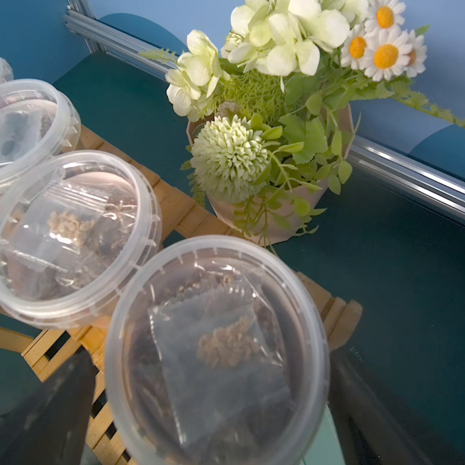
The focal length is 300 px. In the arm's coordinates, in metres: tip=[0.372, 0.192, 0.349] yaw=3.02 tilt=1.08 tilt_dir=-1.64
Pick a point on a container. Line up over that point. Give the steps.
Container: at (218, 361)
Where the gripper would land: (207, 375)
Gap right in the image ≈ 0.004 m
Gap up in the image ≈ 0.002 m
Image right, in the arm's axes = (cos(yaw), sin(yaw)) = (cos(3.02), sin(3.02)) = (-0.993, 0.121)
Image up, in the arm's axes = (-sin(yaw), cos(yaw)) = (-0.121, -0.993)
Move = gap right × image right + gap up × image up = 0.004 × (-0.993, 0.121) + 0.002 × (-0.121, -0.993) = (-0.004, -0.002) m
Goal = tip + move = (0.372, 0.192) + (-0.004, -0.002) = (0.368, 0.190) m
Length of the move = √((-0.004)² + (-0.002)²) = 0.004 m
Lined up to begin with (within 0.02 m)? 0.004 < 0.02, so yes
